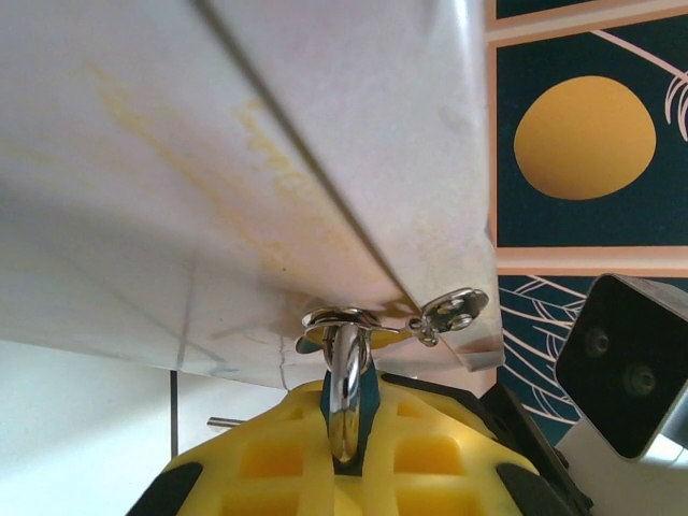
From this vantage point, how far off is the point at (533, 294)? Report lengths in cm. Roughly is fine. 63
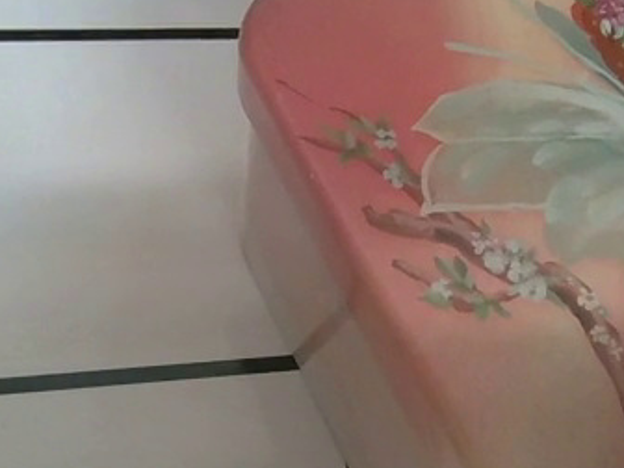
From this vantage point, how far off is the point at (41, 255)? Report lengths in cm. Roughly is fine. 19
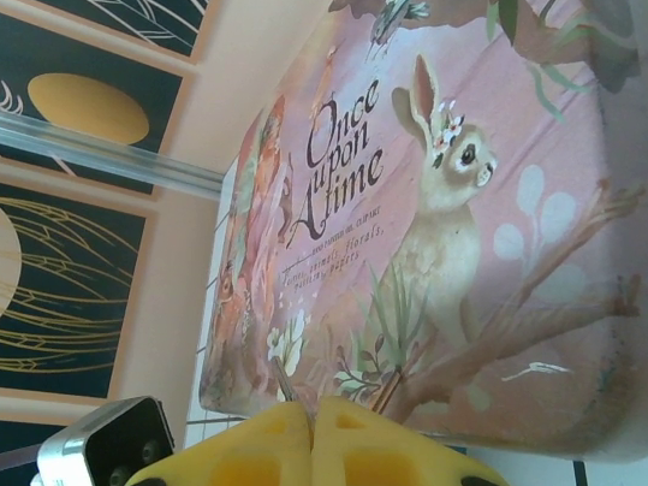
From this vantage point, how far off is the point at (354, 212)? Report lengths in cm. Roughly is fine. 15
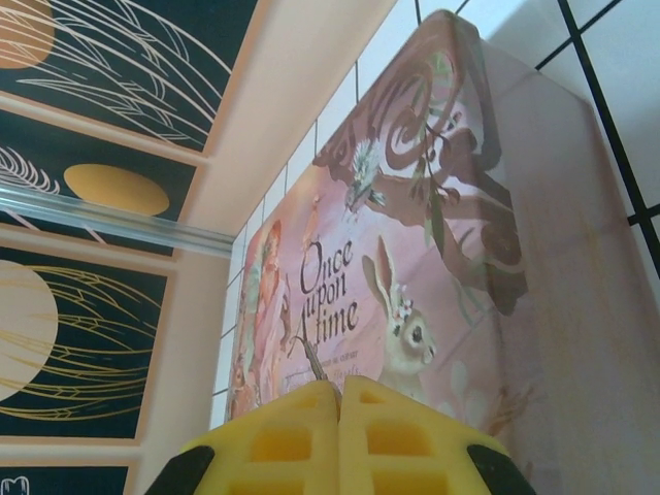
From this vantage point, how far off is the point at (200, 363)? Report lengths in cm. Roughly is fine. 79
